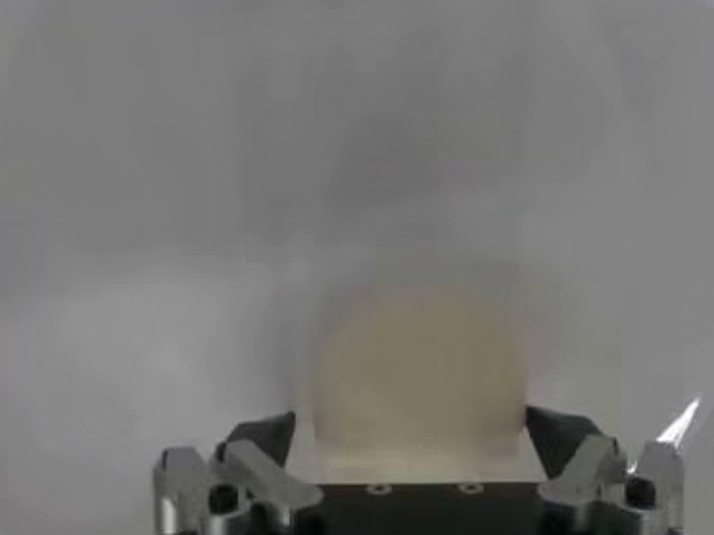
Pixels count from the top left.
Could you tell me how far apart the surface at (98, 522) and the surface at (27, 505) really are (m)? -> That's roughly 0.023 m.
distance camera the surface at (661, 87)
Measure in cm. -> 23.6 cm, roughly.
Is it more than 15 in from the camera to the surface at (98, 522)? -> No
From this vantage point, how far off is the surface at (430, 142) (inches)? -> Close to 8.9 in.
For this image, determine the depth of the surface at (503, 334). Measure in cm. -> Estimated at 23.3 cm.
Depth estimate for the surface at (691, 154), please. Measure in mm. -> Roughly 239 mm from the viewpoint.
